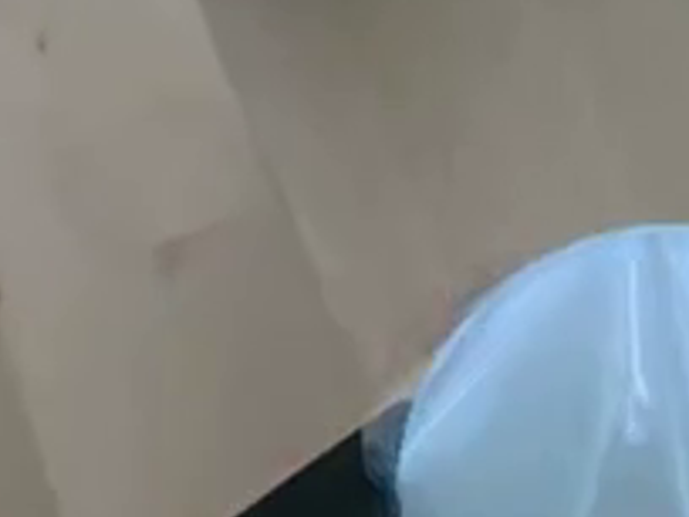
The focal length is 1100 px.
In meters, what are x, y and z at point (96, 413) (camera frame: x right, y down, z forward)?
(-0.066, 0.043, 0.319)

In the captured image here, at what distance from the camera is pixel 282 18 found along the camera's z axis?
183mm

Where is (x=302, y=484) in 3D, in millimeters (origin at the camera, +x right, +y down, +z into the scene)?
(-3, 17, 86)

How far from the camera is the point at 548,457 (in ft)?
0.276

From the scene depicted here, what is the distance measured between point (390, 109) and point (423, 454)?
0.094m

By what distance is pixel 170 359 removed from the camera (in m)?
0.321

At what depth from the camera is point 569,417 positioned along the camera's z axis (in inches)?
3.35

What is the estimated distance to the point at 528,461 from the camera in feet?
0.277

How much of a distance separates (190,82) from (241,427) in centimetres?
11.2

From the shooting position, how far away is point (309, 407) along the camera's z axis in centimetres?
30.9

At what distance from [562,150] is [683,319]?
0.083 metres

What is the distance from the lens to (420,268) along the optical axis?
163 mm

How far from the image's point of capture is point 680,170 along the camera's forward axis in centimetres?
16.1

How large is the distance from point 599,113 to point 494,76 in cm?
1.8

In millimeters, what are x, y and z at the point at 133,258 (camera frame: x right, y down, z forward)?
(-59, 0, 335)

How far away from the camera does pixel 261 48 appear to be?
181mm

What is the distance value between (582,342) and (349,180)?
8.7 centimetres
